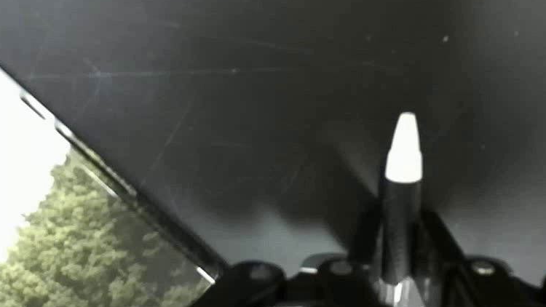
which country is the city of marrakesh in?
morocco
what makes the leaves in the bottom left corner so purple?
the leaves in the bottom left corner are green, not purple.
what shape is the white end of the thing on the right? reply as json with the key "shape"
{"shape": "cone"}
The spot near (21, 226) is how far from the camera in inches? Return JSON.
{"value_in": 6.0}
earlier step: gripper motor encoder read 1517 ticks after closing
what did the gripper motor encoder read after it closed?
it read 1517 ticks after closing.
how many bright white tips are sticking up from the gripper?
just one
